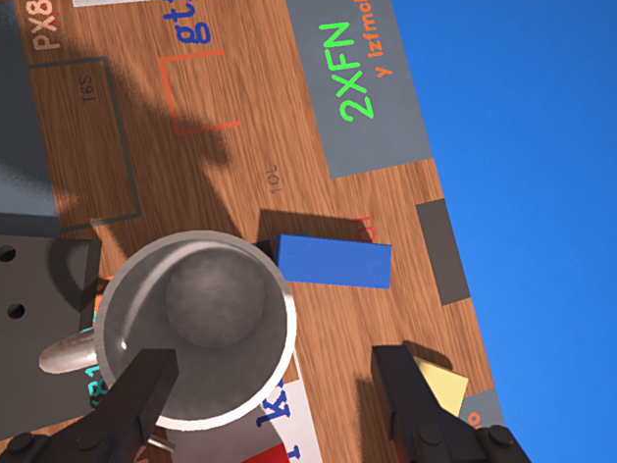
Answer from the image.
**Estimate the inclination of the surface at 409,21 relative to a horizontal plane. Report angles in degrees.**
0

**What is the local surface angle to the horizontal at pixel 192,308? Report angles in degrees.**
0

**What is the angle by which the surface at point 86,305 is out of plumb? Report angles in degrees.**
0

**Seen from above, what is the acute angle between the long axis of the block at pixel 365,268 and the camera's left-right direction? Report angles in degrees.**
5

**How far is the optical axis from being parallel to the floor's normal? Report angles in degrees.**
13

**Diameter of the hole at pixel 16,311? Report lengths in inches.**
0.3

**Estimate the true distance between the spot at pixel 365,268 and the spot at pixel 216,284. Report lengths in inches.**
3.9

